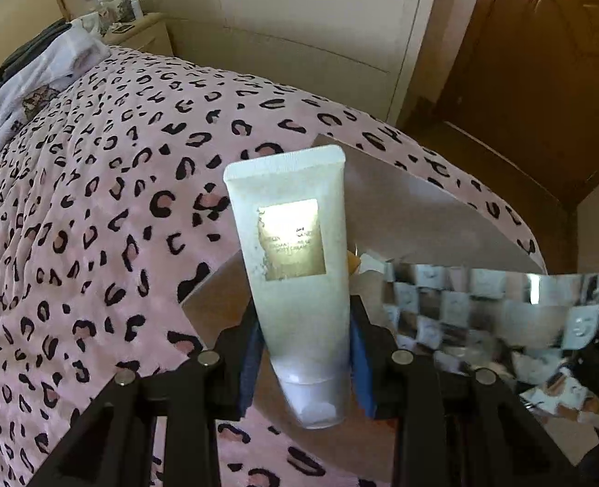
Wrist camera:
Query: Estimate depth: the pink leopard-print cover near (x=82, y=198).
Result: Its depth is about 31.8 cm.
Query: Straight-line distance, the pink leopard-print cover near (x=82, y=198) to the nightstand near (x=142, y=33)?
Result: About 125.9 cm, straight-line.
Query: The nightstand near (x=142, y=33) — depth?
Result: Looks like 96.0 cm.
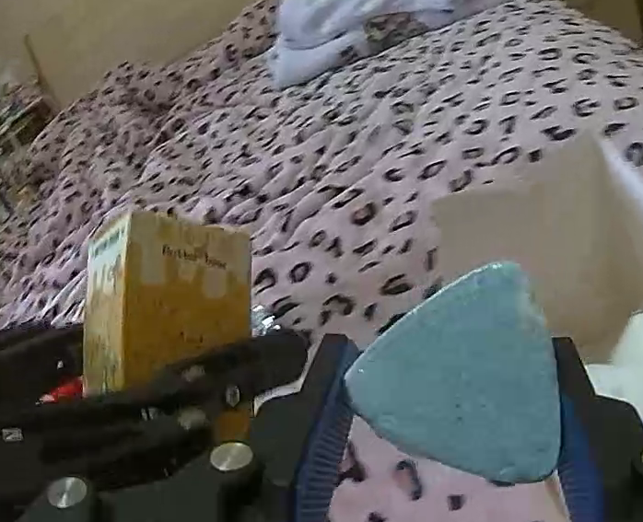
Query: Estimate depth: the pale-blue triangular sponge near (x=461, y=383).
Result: Its depth is about 10.6 cm.
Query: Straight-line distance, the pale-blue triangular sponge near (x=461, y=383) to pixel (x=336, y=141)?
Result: About 74.0 cm, straight-line.
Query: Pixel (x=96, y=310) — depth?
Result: Looks like 17.5 cm.
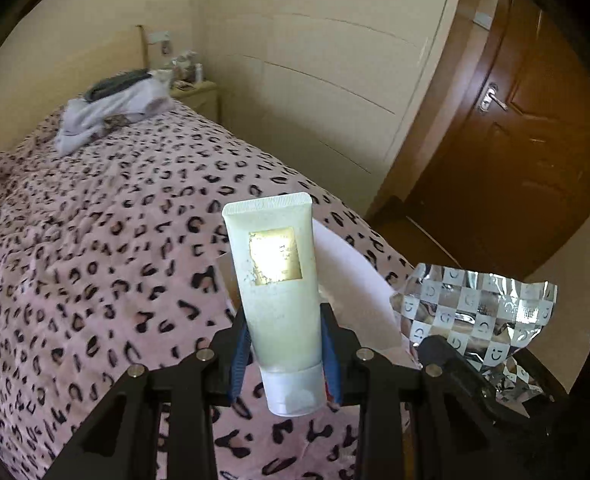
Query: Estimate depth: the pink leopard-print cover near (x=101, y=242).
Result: Its depth is about 34.9 cm.
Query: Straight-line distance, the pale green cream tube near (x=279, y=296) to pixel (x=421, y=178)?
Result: About 137.1 cm, straight-line.
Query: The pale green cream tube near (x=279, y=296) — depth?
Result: Looks like 9.8 cm.
